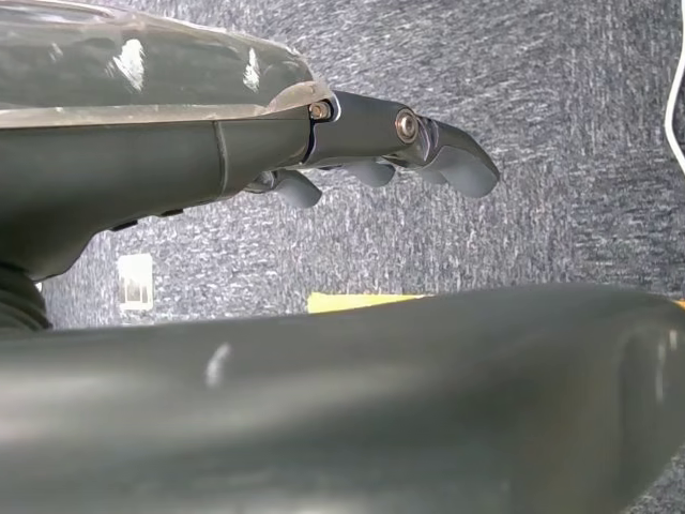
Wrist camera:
Input: How far from the camera would you say the spot at (520,253) is (metres)? A rough figure will do.
Output: About 0.65 m
Input: How far into the scene is the spot at (425,200), counting from the camera (metres)? A rough figure will do.
Output: About 0.73 m
Input: Range to the spot at (596,120) (metres)? A rough figure will do.
Output: About 0.60 m
